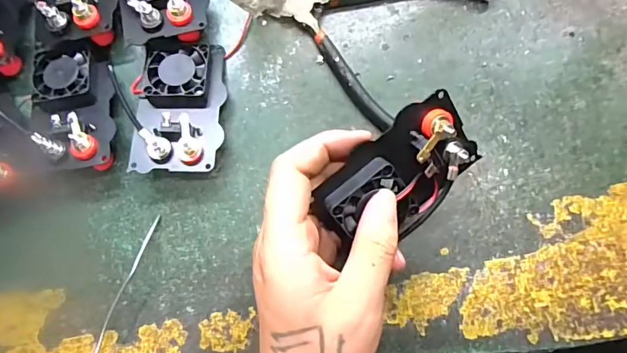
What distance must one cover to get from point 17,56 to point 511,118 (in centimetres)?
33.4

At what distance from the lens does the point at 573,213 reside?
0.284 meters

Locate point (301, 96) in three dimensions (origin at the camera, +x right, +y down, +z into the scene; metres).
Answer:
(-0.009, -0.054, 0.297)

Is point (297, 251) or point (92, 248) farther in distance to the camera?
point (92, 248)

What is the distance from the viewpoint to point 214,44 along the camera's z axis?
303 mm

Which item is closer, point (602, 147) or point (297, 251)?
point (297, 251)

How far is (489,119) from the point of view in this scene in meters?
0.292

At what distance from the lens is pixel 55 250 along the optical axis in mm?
286

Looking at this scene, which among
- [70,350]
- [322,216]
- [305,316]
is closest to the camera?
[305,316]

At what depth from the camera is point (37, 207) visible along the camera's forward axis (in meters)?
0.282

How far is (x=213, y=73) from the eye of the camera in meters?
0.295

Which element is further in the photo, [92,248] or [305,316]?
[92,248]

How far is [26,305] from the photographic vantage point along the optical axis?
11.26 inches

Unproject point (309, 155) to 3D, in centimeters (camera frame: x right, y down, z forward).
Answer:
(-0.3, -1.0, 22.0)

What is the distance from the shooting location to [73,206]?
28.7 centimetres

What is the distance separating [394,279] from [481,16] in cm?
18.3

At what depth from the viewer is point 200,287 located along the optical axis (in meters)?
0.284

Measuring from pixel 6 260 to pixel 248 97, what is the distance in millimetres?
198

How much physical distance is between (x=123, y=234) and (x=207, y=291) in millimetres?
70

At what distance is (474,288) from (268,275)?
14.4 cm

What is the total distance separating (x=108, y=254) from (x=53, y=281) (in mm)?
42

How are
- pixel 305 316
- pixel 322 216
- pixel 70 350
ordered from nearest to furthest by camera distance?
pixel 305 316 → pixel 322 216 → pixel 70 350

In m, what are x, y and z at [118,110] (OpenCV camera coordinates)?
(-0.131, -0.044, 0.286)
